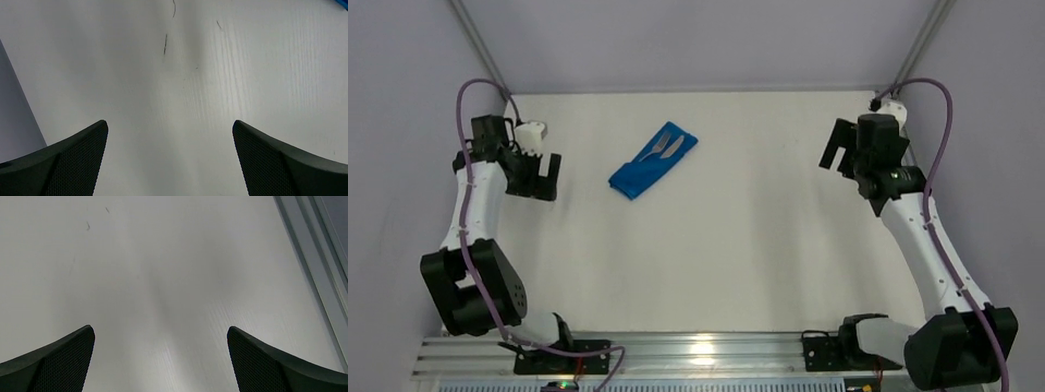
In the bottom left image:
* **the rail at pixel <313, 240> lateral displacement (mm; positive means right):** +230
* **TCP to the rail at pixel <313, 240> along tool axis (mm):** 211
